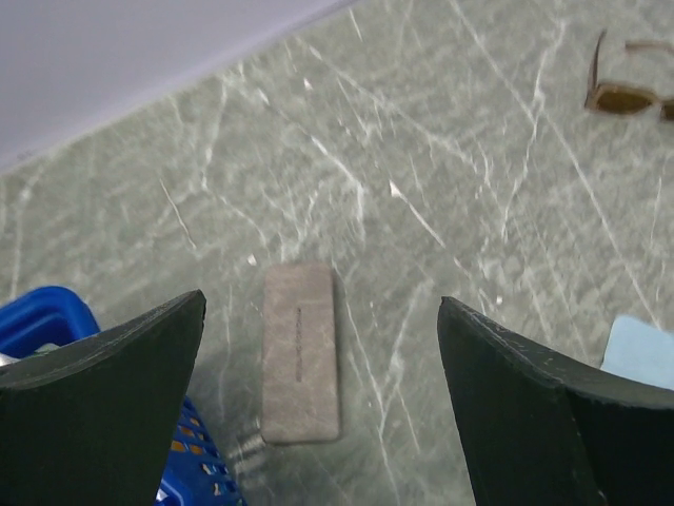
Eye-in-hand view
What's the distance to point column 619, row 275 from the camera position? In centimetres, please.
From the viewpoint of this photo, point column 619, row 275 is 41.7 cm away.
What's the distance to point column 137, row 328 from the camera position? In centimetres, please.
From the viewpoint of this photo, point column 137, row 328 is 10.7 cm away.
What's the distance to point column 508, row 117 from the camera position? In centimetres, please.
From the viewpoint of this photo, point column 508, row 117 is 50.2 cm away.
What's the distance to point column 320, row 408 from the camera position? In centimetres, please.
From the viewpoint of this photo, point column 320, row 408 is 34.7 cm away.
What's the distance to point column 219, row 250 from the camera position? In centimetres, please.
From the viewpoint of this photo, point column 219, row 250 is 44.7 cm away.
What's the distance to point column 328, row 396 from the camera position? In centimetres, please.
From the viewpoint of this photo, point column 328, row 396 is 35.0 cm away.
